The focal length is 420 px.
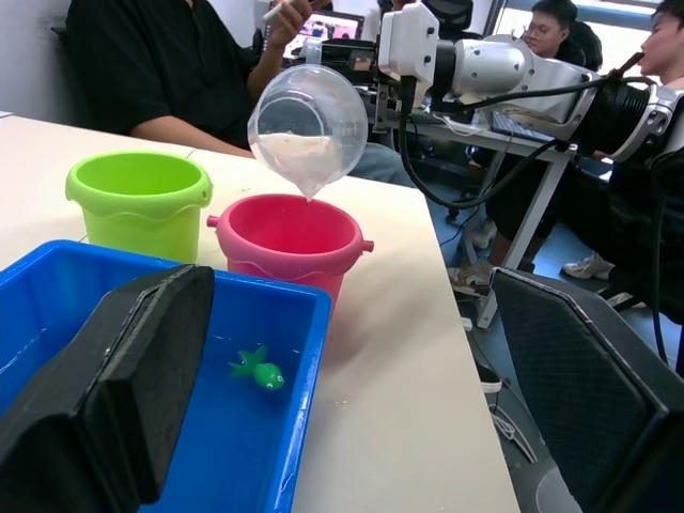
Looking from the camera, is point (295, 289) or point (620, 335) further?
point (295, 289)

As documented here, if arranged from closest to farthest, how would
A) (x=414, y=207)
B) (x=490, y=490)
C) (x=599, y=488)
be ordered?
(x=599, y=488), (x=490, y=490), (x=414, y=207)

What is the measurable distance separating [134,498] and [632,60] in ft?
1.436

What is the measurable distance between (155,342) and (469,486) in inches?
10.74

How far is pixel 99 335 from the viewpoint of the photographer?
2.50 inches

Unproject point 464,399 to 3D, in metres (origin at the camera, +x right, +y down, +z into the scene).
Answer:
(0.101, 0.118, 0.338)

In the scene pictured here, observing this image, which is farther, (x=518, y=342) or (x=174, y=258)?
(x=174, y=258)

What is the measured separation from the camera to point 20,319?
26.0 cm

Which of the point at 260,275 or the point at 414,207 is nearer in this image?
the point at 260,275

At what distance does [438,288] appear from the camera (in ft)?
1.563

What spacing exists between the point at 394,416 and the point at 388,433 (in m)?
0.017

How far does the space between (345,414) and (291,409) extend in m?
0.105

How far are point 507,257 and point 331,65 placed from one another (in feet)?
4.148

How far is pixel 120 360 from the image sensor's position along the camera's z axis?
59 mm

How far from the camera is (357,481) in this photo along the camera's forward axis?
0.854 feet

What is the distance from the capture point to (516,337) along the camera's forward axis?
91mm

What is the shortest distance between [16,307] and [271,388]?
0.166m

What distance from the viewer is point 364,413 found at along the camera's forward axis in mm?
306

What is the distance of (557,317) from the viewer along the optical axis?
7.5 cm

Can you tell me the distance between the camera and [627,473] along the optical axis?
0.061 metres

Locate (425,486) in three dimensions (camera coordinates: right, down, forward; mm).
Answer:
(56, 150, 266)

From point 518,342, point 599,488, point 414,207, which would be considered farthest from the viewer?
point 414,207

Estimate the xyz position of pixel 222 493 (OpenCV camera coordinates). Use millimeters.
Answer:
(-64, 133, 230)
